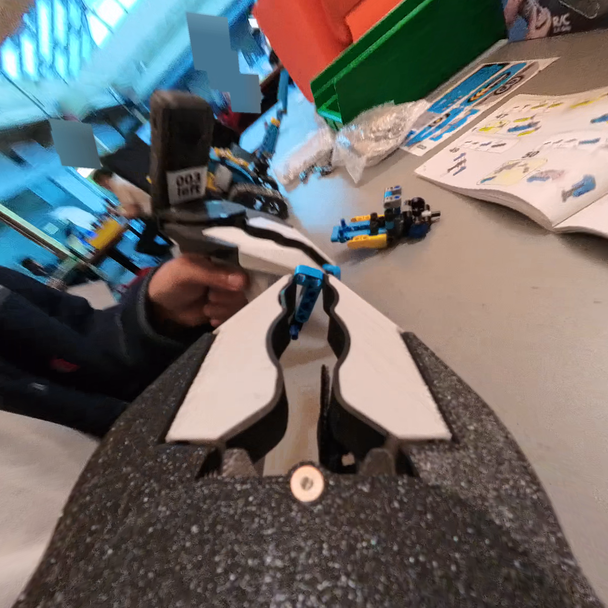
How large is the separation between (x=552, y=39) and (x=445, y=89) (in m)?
0.124

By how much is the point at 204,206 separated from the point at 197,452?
0.785 feet

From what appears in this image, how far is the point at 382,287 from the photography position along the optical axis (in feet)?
0.805

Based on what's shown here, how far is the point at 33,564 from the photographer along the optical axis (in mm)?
210

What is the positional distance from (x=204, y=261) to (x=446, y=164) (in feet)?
0.884

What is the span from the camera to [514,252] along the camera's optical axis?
19.1 cm

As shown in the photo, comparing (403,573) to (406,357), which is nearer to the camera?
(403,573)

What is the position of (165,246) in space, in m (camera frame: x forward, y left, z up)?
(3.633, 1.776, 0.734)

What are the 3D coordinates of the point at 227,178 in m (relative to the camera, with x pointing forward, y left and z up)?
(0.457, 0.123, 0.204)

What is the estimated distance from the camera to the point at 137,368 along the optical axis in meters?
0.336

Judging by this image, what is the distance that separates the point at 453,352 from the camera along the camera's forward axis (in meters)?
0.173

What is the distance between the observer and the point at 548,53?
320 mm

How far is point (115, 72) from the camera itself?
4749 millimetres

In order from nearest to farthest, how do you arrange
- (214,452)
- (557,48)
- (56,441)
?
(214,452) → (56,441) → (557,48)

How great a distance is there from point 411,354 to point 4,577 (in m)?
0.318

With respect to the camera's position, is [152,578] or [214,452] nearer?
[152,578]

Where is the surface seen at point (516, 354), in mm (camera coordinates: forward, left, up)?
(152, -119, -28)

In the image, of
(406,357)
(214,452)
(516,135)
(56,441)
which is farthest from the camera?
(56,441)

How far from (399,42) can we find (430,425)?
533 mm

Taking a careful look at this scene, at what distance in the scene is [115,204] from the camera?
328.1 cm

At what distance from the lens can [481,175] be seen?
0.810 feet

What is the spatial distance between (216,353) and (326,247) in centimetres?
27.5

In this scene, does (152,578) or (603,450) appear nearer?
(152,578)
